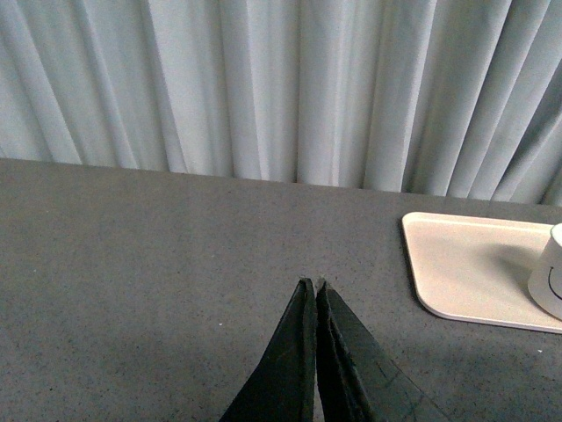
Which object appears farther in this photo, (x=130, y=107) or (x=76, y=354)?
(x=130, y=107)

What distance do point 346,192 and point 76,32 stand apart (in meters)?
0.565

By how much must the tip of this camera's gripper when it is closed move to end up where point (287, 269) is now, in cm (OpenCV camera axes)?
(0.0, 5.1, 37.6)

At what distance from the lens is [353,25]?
21.25 inches

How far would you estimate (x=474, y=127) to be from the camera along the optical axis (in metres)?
0.574

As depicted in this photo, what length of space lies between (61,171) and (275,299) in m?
0.609

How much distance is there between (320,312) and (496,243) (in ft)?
1.816

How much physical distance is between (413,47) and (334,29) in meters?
0.120

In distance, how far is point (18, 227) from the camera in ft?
1.838

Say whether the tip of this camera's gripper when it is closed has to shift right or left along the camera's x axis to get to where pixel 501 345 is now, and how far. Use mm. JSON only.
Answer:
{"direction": "right", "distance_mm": 226}

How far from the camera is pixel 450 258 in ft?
1.644

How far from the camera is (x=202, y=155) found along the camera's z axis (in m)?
0.727

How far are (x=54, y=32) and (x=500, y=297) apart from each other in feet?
2.685

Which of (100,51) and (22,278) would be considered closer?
(22,278)

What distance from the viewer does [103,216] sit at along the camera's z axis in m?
0.593

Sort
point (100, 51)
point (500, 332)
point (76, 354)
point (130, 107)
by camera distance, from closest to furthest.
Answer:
point (76, 354), point (500, 332), point (100, 51), point (130, 107)

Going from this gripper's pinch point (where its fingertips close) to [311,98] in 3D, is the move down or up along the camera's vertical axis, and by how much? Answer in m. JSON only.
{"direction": "up", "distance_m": 0.222}

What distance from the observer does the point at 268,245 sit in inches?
20.66

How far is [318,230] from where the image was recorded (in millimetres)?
563

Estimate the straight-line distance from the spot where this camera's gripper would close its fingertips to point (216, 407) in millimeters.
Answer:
264

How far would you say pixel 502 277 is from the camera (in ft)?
1.529

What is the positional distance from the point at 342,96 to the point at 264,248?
298 millimetres

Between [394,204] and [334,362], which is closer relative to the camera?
[334,362]

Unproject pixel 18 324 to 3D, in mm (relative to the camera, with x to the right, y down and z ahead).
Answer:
(-291, 121, 386)

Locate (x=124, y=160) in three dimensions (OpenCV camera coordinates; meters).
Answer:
(-0.337, -0.120, 0.752)

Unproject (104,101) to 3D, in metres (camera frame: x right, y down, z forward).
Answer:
(-0.334, -0.217, 0.661)

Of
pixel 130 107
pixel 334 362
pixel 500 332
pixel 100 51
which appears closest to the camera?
pixel 334 362
